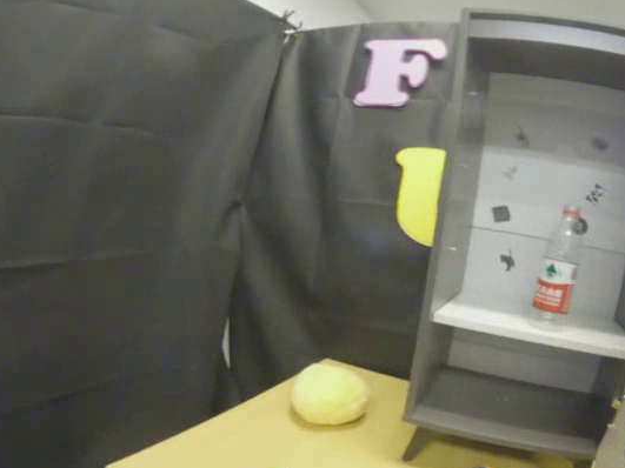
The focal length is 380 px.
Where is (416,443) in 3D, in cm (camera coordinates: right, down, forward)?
(18.9, 46.2, 60.3)

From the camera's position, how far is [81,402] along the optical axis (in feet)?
2.586

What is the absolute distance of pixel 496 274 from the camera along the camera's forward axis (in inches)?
30.26

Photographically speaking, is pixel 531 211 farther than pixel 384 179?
No

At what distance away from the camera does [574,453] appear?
0.398 metres

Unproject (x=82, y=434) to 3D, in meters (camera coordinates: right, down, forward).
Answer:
(-0.688, 0.573, 0.765)

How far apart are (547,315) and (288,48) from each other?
131.6 centimetres

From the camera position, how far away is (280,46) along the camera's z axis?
127.8 cm

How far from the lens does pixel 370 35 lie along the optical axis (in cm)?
112.8

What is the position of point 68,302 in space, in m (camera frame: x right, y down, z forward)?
(-0.634, 0.159, 0.801)

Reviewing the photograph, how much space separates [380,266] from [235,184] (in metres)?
0.563

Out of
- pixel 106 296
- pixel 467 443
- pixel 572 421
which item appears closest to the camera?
pixel 572 421

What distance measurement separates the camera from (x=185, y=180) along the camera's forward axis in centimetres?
106.9

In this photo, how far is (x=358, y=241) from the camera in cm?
108.1

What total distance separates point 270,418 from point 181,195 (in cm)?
72.7

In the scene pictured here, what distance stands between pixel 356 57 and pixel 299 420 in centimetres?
123.3

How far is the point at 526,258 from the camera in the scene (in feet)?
2.399

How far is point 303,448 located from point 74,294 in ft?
2.281

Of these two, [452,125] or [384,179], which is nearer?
[452,125]

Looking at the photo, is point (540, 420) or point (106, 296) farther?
point (106, 296)

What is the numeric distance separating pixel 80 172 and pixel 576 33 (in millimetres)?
1092

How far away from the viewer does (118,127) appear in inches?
34.74

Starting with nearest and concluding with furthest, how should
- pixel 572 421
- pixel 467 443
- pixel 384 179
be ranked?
pixel 572 421 < pixel 467 443 < pixel 384 179
